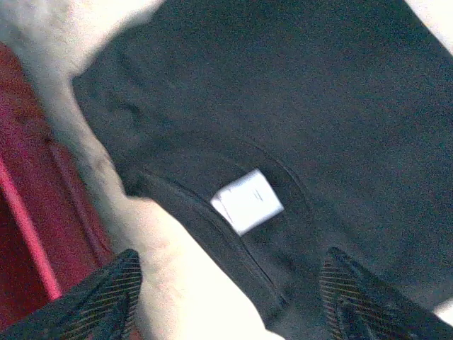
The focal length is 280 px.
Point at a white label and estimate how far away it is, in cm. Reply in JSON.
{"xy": [248, 202], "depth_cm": 22.0}
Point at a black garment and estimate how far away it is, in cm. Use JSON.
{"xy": [324, 95], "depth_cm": 20.8}
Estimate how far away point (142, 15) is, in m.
0.238
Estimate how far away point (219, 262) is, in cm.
23.3
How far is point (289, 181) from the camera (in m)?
0.216
